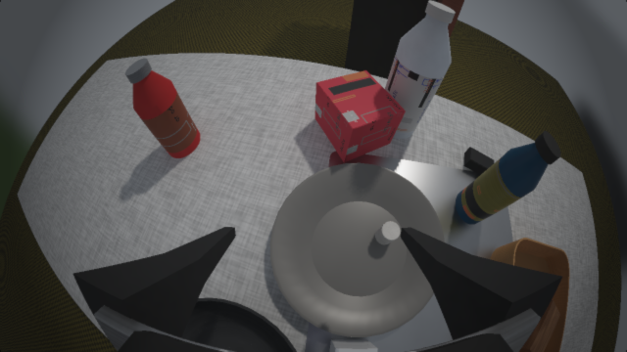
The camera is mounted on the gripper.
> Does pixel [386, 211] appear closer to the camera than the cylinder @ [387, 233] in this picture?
no
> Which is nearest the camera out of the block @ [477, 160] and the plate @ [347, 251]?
the plate
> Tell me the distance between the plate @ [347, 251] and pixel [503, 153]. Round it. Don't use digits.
thirty-five centimetres
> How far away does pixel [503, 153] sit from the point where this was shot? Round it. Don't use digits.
thirty-one centimetres
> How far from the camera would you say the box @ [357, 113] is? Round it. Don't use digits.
twenty-four centimetres
